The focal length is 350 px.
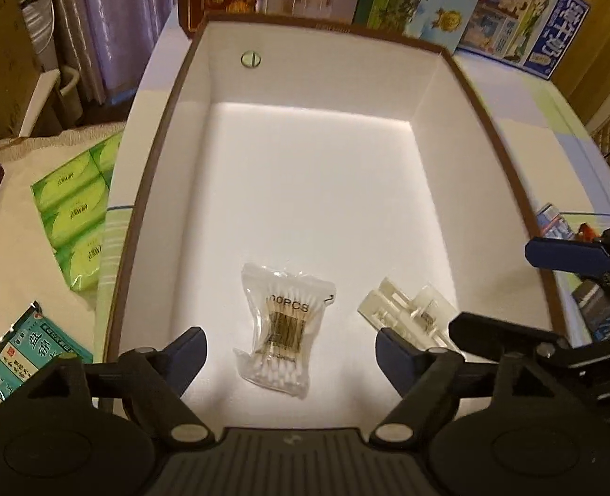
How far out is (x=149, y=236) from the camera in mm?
178

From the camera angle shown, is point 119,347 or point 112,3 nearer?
point 119,347

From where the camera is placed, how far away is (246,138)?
0.344 meters

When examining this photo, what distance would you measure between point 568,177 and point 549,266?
0.385m

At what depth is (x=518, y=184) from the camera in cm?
21.6

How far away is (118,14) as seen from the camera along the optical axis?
104.2 centimetres

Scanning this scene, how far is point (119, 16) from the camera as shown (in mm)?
1053

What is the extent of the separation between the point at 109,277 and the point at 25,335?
1.179ft

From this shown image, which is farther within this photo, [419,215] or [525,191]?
[419,215]

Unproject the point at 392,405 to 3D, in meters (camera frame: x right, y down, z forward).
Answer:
(0.067, 0.119, 0.241)

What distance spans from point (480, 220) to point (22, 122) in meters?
1.127

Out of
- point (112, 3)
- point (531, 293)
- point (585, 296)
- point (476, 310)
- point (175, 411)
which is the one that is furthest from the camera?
point (112, 3)

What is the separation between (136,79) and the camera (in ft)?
4.430

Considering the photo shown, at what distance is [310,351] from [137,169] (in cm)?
23.4

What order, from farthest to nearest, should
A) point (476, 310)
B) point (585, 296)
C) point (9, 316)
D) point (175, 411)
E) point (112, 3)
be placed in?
point (112, 3) > point (9, 316) > point (585, 296) > point (476, 310) > point (175, 411)

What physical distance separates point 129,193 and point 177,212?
0.084 metres

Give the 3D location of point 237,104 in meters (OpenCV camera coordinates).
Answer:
(-0.074, -0.161, 0.364)

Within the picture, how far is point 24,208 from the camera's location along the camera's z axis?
54.9 centimetres

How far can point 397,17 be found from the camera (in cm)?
44.4

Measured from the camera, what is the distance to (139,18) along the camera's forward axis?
1.106 metres

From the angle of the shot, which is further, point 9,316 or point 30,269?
point 30,269

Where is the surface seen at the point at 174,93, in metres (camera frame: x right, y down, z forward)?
(-0.088, -0.105, 0.210)

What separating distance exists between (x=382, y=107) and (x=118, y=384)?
0.380m
